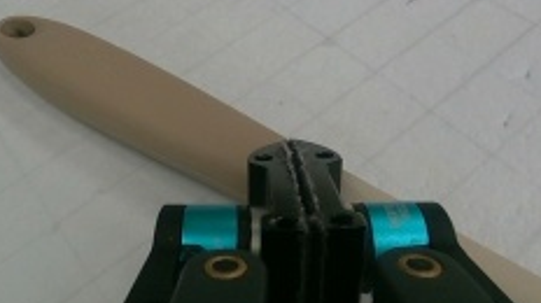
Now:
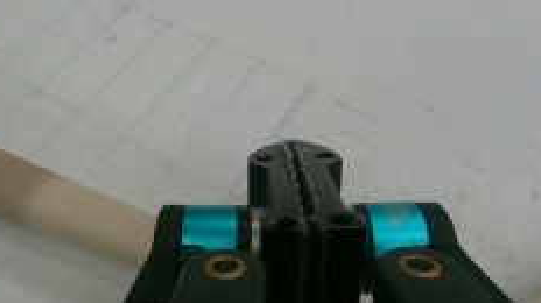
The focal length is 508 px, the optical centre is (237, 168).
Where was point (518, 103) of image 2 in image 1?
out of view
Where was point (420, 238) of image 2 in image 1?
on the gripper
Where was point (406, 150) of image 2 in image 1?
out of view
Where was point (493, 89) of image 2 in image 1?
out of view
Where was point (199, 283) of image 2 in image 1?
on the gripper
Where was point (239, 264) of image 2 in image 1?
on the gripper
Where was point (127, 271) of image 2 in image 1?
hidden
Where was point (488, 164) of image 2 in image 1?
out of view
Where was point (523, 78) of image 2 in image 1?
out of view
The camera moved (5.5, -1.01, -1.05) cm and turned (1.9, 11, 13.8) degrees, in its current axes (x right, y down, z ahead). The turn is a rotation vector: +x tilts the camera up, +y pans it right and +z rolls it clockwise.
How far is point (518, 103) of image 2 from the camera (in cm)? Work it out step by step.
Match in image 1: out of view, so can't triangulate
Depth ≈ 15.0 cm
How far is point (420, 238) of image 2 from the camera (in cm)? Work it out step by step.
Match in image 1: it moves with the camera, so can't triangulate
Depth ≈ 7.9 cm
